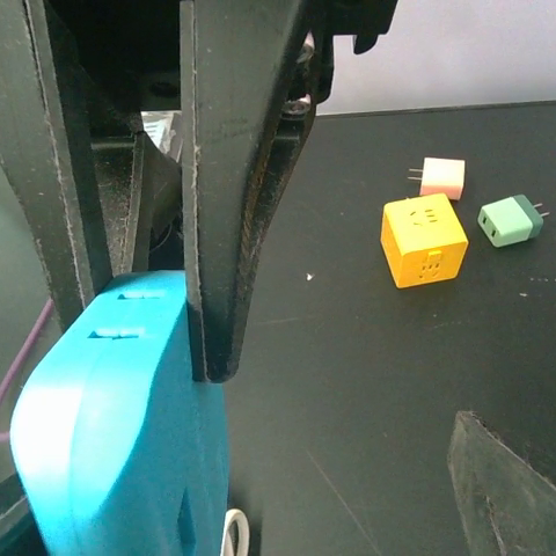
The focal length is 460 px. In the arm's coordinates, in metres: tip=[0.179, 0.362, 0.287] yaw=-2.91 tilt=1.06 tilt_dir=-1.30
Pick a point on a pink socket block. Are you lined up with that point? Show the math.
Pink socket block: pixel (443, 176)
Where the gripper would land, going straight down: (323, 547)
Error right in the image ≈ 0.141 m
Error up in the image ≈ 0.337 m
Image right, in the arm's axes = (cos(yaw), sin(yaw)) = (cos(-2.91), sin(-2.91)) = (-0.973, -0.230)
Image up, in the arm's axes = (-sin(yaw), cos(yaw)) = (0.230, -0.973)
Move = error right × image right + error up × image up = 0.141 × (-0.973, -0.230) + 0.337 × (0.230, -0.973) = (-0.060, -0.360) m
Goal = tip + move = (0.179, 0.362) + (-0.060, -0.360) = (0.119, 0.002) m
Length of the move = √((-0.060)² + (-0.360)²) = 0.365 m
Lined up (within 0.02 m)? 0.365 ≥ 0.02, so no
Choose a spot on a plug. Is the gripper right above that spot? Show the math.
Plug: pixel (510, 220)
Where the gripper would land, going straight down: (323, 547)
Error right in the image ≈ 0.192 m
Error up in the image ≈ 0.269 m
Image right, in the arm's axes = (cos(yaw), sin(yaw)) = (cos(-2.91), sin(-2.91)) = (-0.973, -0.230)
Image up, in the arm's axes = (-sin(yaw), cos(yaw)) = (0.230, -0.973)
Move = error right × image right + error up × image up = 0.192 × (-0.973, -0.230) + 0.269 × (0.230, -0.973) = (-0.125, -0.306) m
Goal = tip + move = (0.179, 0.362) + (-0.125, -0.306) = (0.054, 0.056) m
Length of the move = √((-0.125)² + (-0.306)²) = 0.331 m
Lined up (within 0.02 m)? 0.331 ≥ 0.02, so no
